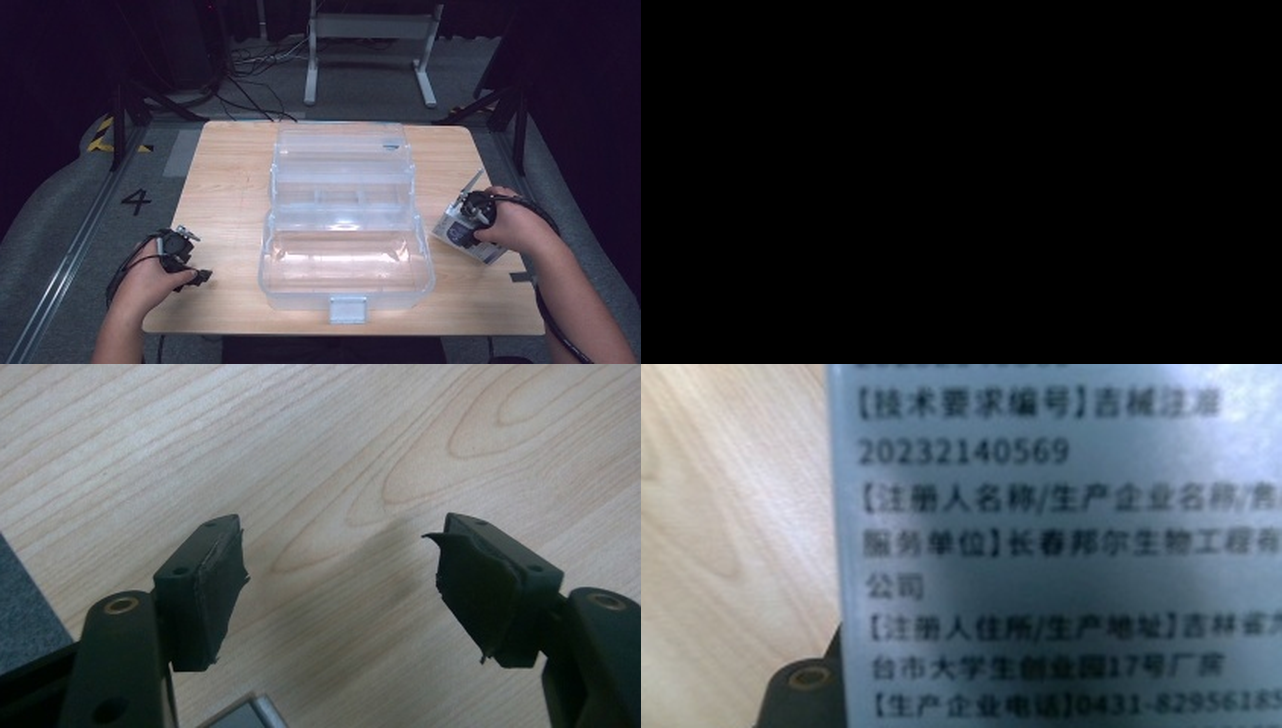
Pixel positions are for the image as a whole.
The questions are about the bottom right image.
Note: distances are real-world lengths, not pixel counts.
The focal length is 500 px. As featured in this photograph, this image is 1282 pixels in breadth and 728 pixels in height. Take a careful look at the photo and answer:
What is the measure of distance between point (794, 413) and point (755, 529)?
0.117 feet

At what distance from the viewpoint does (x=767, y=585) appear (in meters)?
0.152

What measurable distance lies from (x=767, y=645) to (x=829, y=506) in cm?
4.8

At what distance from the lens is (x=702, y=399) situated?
142 mm

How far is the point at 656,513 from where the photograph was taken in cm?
14.7

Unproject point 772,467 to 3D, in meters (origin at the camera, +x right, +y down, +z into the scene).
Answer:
(-0.055, -0.023, 0.146)

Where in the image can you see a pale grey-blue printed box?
[1091, 543]

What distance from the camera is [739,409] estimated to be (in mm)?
143

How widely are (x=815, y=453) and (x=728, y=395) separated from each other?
0.029 meters

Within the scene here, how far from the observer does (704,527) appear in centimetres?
14.8

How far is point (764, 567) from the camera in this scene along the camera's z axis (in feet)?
0.494

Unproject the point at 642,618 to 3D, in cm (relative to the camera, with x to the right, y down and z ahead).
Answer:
(-9.7, 2.2, 15.3)

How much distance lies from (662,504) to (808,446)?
4.6 cm

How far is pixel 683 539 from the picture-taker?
14.9 centimetres

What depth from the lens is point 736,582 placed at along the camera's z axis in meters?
0.151
